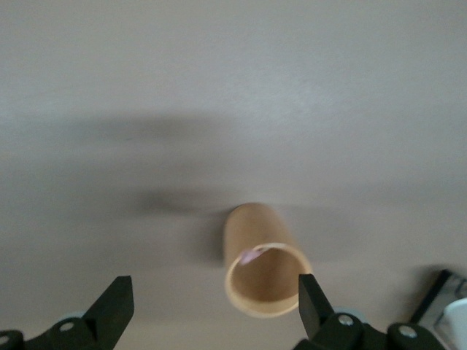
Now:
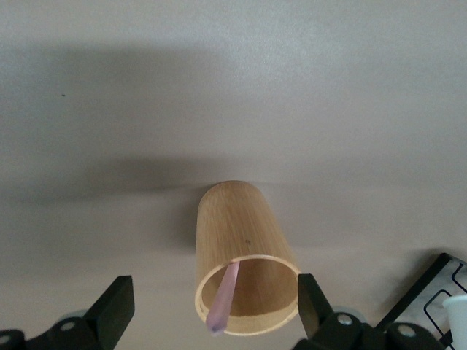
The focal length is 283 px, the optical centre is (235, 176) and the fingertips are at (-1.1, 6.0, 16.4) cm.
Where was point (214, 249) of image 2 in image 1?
[238, 245]
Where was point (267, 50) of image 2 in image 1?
[274, 104]
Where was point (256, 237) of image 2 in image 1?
[271, 236]
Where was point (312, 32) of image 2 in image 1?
[308, 89]
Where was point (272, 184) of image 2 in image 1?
[285, 205]
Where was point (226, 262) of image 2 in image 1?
[248, 250]
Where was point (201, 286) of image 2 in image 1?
[229, 271]
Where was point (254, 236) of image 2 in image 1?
[269, 235]
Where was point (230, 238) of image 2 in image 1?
[251, 236]
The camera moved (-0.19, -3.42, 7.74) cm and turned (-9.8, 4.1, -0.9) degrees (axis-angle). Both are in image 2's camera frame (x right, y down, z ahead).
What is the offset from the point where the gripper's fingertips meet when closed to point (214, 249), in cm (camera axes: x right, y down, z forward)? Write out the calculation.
Same point in image 1: (238, 245)
Lens distortion: small
Without the rotation = (238, 245) rotated by (9.8, -4.1, 0.9) degrees = (217, 195)
Shift in y = 195 - 249 = -54 px
Pixels from centre = 195 - 176 = 19 px
Depth = (focal length * move down - pixels from centre * move ahead) / shift = (283 * (-3.42) - 19 * 7.74) / (-54) = (-967.86 - 147.06) / (-54) = -1114.92 / (-54) = 20.6 cm
Right of the camera = (x - centre x) * depth / focal length = (214 - 235) * 20.6 / 283 = -1.5 cm
Down from the camera = (y - centre y) * depth / focal length = (249 - 176) * 20.6 / 283 = 5.3 cm
Offset = (right, down, depth) - fingertips = (-1.5, 5.3, 20.6) - (-1.1, 6.0, 16.4) = (-0.4, -0.7, 4.2) cm
Between the fingers? no
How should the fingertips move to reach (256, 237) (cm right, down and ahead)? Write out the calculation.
Same point in image 1: (271, 236)
Lens distortion: small
Without the rotation = (271, 236) rotated by (9.8, -4.1, 0.9) degrees = (249, 187)
Shift in y = 187 - 237 = -50 px
Pixels from centre = 187 - 176 = 11 px
Depth = (focal length * move down - pixels from centre * move ahead) / shift = (283 * (-3.42) - 11 * 7.74) / (-50) = (-967.86 - 85.14) / (-50) = -1053 / (-50) = 21.1 cm
Right of the camera = (x - centre x) * depth / focal length = (256 - 235) * 21.1 / 283 = 1.6 cm
Down from the camera = (y - centre y) * depth / focal length = (237 - 176) * 21.1 / 283 = 4.5 cm
Offset = (right, down, depth) - fingertips = (1.6, 4.5, 21.1) - (-1.1, 6.0, 16.4) = (2.7, -1.5, 4.7) cm
Between the fingers? no
